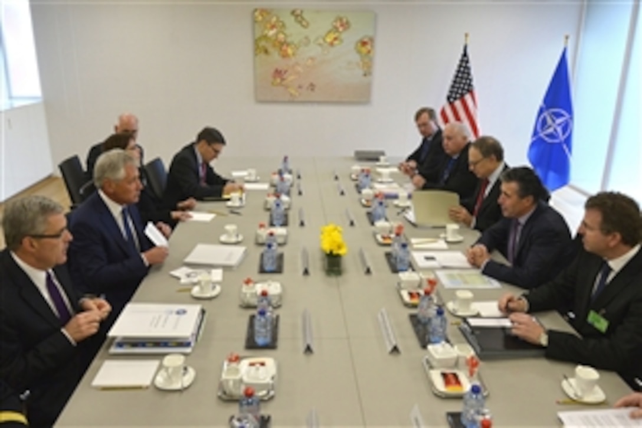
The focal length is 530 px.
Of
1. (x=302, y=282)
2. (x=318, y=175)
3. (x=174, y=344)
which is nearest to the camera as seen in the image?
(x=174, y=344)

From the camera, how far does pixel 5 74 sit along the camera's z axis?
6.48 meters

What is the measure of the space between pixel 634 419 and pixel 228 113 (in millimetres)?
6045

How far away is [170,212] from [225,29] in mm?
3646

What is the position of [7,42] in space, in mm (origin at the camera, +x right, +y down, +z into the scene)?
(-3846, -2110, 6508)

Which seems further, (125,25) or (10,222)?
(125,25)

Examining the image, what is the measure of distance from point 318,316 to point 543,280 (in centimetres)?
115

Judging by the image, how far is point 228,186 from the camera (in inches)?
158

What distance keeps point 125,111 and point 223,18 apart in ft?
5.73

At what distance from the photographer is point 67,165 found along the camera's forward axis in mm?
3967

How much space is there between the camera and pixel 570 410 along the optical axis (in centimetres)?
167

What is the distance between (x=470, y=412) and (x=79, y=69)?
6647mm

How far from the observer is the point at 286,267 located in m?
2.71

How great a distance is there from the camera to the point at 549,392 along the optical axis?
176 centimetres

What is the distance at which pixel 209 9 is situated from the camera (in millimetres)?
6543

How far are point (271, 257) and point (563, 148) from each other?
15.6 ft

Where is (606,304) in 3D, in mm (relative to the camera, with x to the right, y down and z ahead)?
(1126, 358, 2086)

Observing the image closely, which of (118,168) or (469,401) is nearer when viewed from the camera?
(469,401)

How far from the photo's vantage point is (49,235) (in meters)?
1.98

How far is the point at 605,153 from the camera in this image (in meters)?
6.53

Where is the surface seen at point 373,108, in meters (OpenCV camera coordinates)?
(0.70, -1.41, 7.05)

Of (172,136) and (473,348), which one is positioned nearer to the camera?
(473,348)

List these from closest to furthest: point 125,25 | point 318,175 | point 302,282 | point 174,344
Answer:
point 174,344 < point 302,282 < point 318,175 < point 125,25
